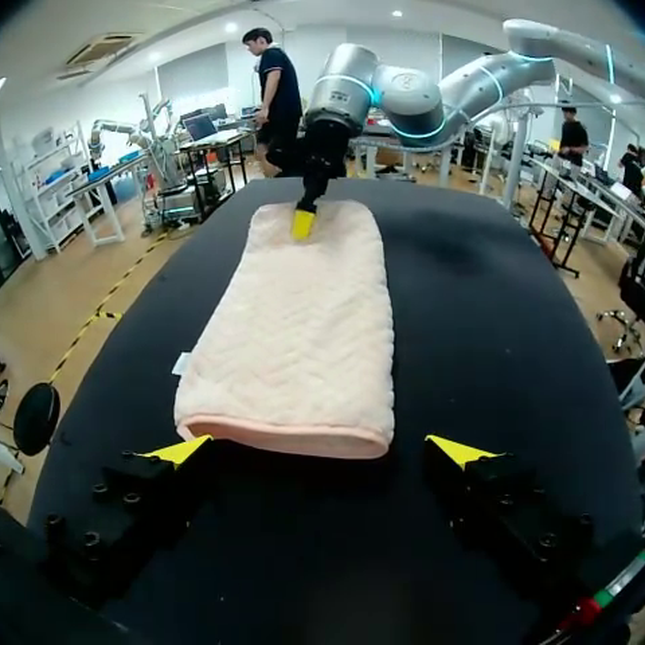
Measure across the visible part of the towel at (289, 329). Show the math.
Real span ≈ 18.0 cm
Endpoints: (204, 329), (393, 329)
Span in the image = 393 − 204 = 189 px
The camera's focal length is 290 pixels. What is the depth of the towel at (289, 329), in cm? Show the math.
Distance = focal length × real span / span in the image = 290 × 18.0 / 189 = 27.6 cm
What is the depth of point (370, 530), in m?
0.161
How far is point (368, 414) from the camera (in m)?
0.187
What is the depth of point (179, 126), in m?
2.168
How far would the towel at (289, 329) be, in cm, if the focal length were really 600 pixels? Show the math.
Distance = focal length × real span / span in the image = 600 × 18.0 / 189 = 57.1 cm
